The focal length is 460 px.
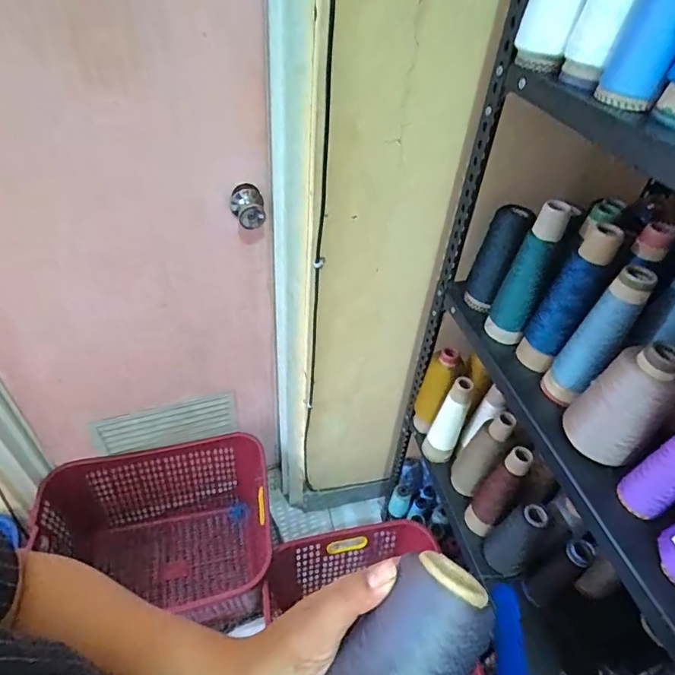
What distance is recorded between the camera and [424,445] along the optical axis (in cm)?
100.5

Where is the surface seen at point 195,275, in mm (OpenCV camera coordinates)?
(-305, -133, 994)

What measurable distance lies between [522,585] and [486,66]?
83.9 centimetres

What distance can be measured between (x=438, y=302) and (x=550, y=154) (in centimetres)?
30.4

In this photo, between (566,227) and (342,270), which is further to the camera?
(342,270)

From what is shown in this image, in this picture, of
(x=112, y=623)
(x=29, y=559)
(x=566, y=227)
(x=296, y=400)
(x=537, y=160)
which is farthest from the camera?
(x=296, y=400)

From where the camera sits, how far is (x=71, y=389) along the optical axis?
43.09 inches

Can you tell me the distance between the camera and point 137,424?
1.13 meters

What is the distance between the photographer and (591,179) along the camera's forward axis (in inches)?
33.04

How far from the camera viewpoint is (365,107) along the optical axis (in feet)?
2.19

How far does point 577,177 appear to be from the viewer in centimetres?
82.9

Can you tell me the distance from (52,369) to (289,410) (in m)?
0.55

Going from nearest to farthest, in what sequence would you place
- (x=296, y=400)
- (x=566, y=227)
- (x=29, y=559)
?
(x=29, y=559)
(x=566, y=227)
(x=296, y=400)

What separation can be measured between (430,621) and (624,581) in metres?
0.75

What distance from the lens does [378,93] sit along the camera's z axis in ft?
2.15

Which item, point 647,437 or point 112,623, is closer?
point 112,623

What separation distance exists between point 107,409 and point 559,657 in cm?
109.8

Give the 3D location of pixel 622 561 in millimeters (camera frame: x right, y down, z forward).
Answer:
(475, 373, 770)

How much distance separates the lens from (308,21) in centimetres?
57.9

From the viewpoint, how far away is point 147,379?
1.18 meters

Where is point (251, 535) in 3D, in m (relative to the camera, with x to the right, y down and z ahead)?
(-0.250, 0.580, 1.352)

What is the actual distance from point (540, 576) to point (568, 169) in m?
0.71

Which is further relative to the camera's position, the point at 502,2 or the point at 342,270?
the point at 342,270
